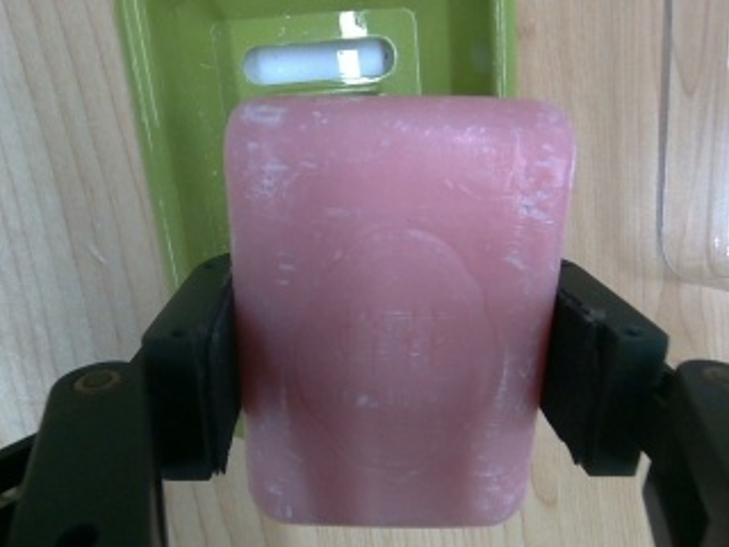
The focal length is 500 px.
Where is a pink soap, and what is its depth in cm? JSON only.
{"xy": [397, 194], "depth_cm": 6.8}
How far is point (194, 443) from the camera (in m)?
0.068
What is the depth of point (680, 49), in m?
0.174
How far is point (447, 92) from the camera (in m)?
0.147
